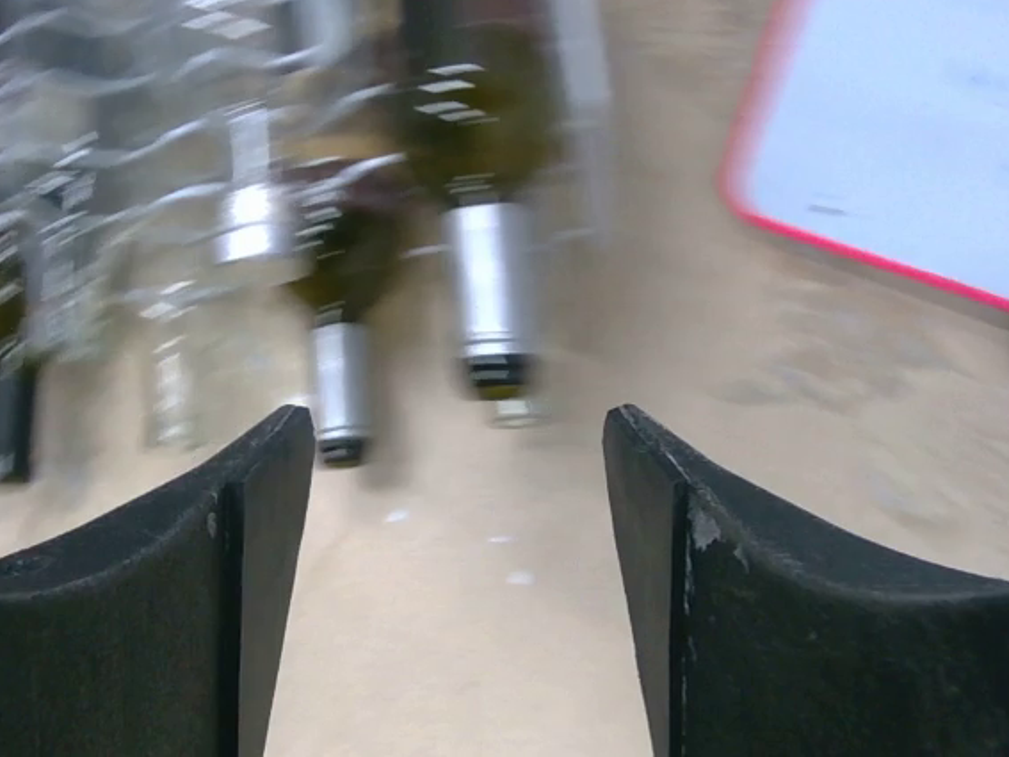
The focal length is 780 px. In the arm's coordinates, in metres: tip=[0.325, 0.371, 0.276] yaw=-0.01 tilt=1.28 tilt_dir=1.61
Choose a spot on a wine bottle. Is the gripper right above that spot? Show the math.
Wine bottle: at (349, 203)
Spot straight below the gripper: (541, 564)
Error right in the picture ≈ -0.086 m
Error up in the picture ≈ 0.168 m
Picture right, in the arm's axes = (cos(yaw), sin(yaw)) = (cos(-0.01), sin(-0.01)) = (1.000, -0.010)
Picture up, in the arm's axes = (-sin(yaw), cos(yaw)) = (0.010, 1.000)
Move = error right × picture right + error up × picture up = -0.086 × (1.000, -0.010) + 0.168 × (0.010, 1.000) = (-0.084, 0.169) m
Goal = tip + move = (0.325, 0.371) + (-0.084, 0.169) = (0.241, 0.540) m
Distance to move = √((-0.084)² + 0.169²) = 0.189 m
Lined up (within 0.02 m)? 0.189 ≥ 0.02, so no
